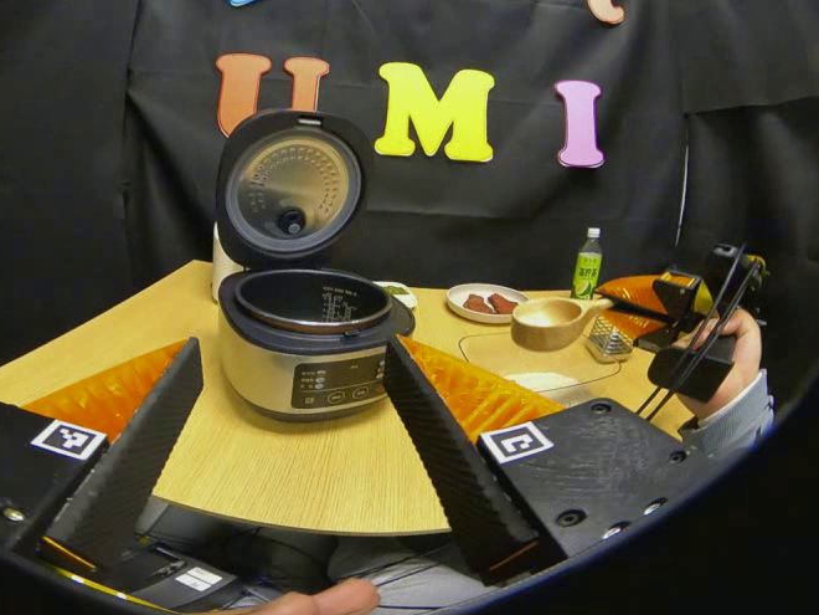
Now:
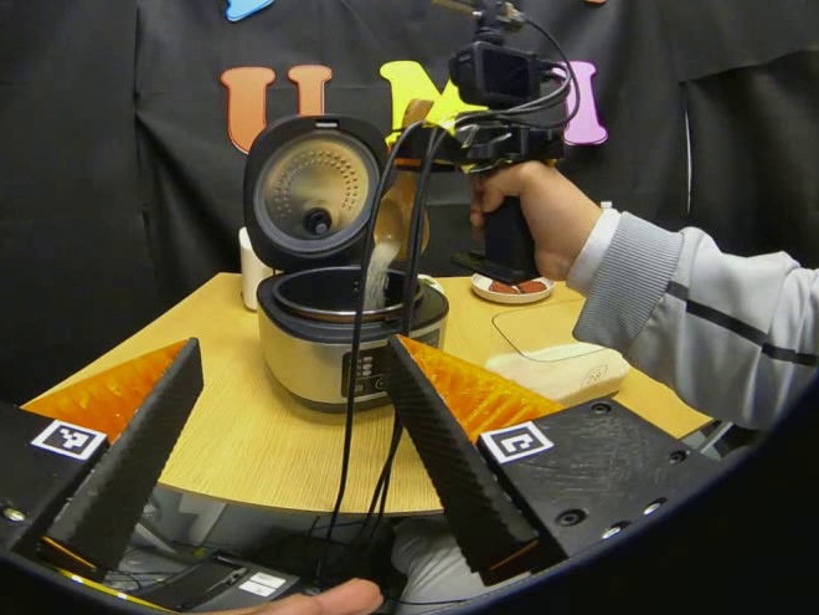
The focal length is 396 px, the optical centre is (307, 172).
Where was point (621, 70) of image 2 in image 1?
[626, 94]
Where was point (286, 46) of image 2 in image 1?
[286, 36]
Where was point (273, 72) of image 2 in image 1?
[270, 62]
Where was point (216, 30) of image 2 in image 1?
[217, 14]
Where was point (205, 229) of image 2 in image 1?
[184, 214]
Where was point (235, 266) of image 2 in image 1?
[208, 255]
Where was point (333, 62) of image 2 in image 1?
[332, 57]
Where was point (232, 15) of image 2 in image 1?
[235, 0]
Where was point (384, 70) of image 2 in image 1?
[383, 70]
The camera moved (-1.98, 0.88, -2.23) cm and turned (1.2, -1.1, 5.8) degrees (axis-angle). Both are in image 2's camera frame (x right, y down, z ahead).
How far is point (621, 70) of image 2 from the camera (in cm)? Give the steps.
Match in image 1: (626, 94)
Lens distortion: too large to triangulate
Estimated depth: about 90.1 cm
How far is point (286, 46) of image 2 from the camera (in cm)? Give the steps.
Match in image 1: (286, 36)
Lens distortion: too large to triangulate
Estimated depth: about 106.0 cm
